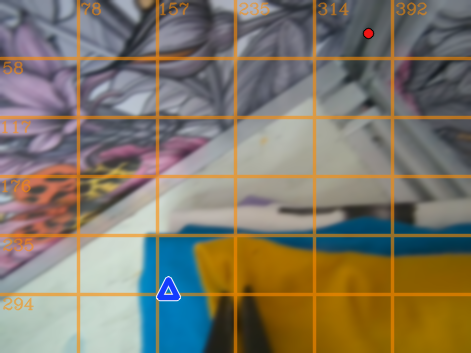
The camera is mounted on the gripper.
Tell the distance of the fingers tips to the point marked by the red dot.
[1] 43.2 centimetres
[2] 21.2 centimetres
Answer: 2
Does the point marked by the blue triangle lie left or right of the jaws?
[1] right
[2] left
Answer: 2
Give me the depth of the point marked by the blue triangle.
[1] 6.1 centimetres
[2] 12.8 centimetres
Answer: 2
